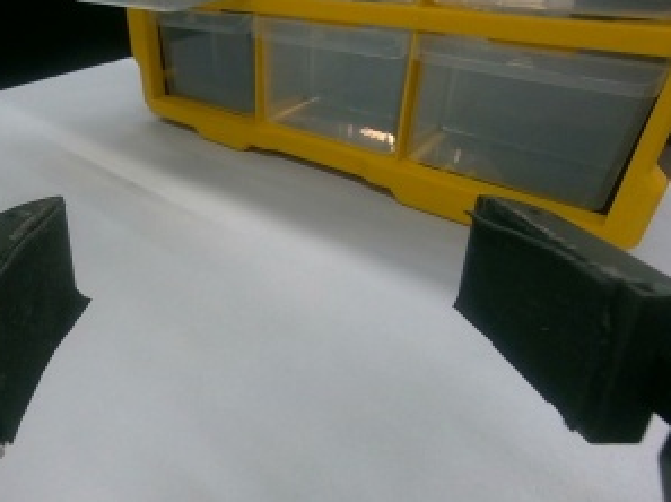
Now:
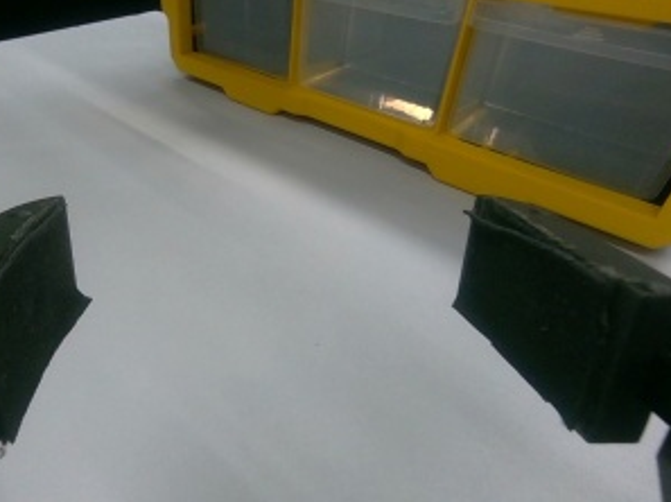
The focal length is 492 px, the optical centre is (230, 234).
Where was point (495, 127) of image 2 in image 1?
[458, 149]
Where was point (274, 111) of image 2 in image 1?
[244, 147]
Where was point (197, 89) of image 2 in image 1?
[171, 130]
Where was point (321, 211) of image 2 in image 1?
[294, 240]
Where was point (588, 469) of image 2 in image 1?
[554, 471]
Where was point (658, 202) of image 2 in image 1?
[603, 211]
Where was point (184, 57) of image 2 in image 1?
[157, 101]
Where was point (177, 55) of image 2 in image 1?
[150, 99]
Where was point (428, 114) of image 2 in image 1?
[389, 141]
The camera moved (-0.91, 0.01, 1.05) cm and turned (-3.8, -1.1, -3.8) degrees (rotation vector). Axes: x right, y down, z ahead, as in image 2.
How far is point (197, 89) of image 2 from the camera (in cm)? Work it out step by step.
In image 1: (171, 130)
Lens distortion: small
Without the rotation = (171, 130) rotated by (3.8, 1.1, 3.8) degrees = (188, 92)
Parallax in x = 188 - 197 = -9 px, too small to triangulate
Estimated depth ≈ 45.0 cm
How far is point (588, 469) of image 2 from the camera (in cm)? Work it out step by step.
In image 1: (554, 471)
Lens distortion: small
Without the rotation = (554, 471) rotated by (3.8, 1.1, 3.8) degrees = (542, 455)
Parallax in x = 542 - 588 = -46 px
Pixels from centre = 542 - 230 = 312 px
Depth = (focal length · move right - pixels from centre · move ahead) / parallax = (492 · (-0.91) - 312 · 1.05) / (-46) = (-447.72 - 327.6) / (-46) = -775.32 / (-46) = 16.9 cm
